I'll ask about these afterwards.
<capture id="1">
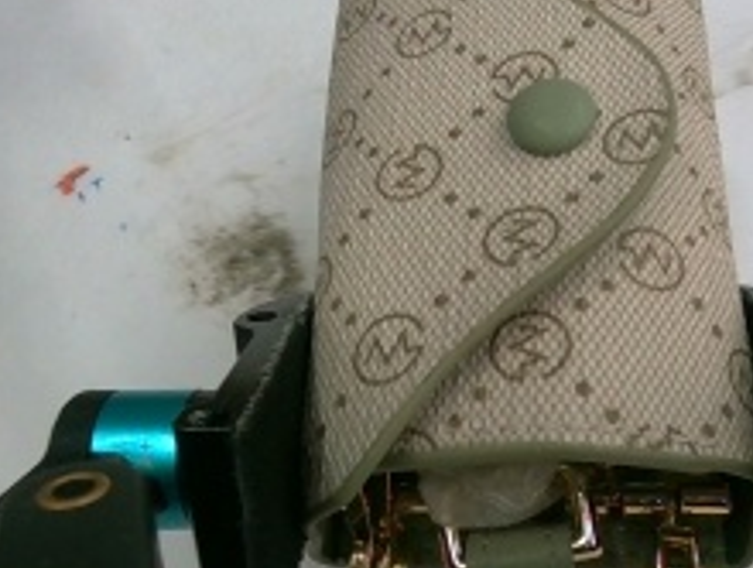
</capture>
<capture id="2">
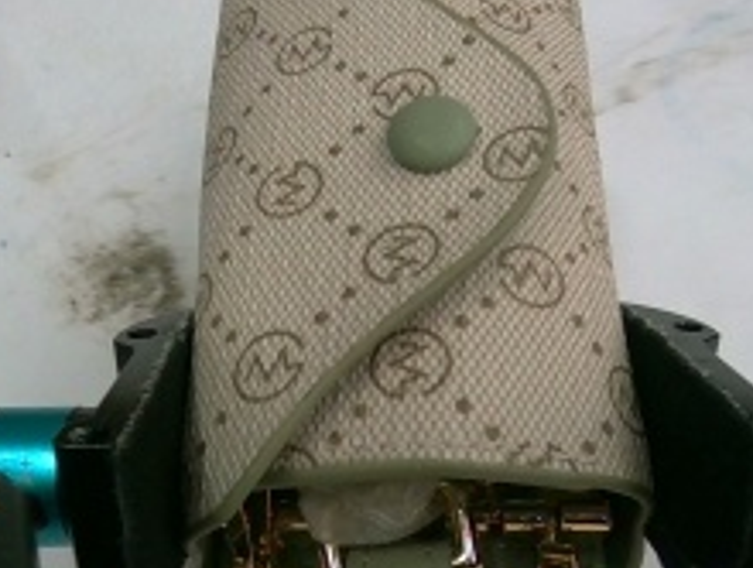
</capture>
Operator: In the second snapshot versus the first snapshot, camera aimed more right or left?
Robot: Right
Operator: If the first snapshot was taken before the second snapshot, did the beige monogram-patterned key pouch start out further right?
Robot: Yes
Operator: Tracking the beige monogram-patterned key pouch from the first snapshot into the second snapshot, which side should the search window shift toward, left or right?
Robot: Left
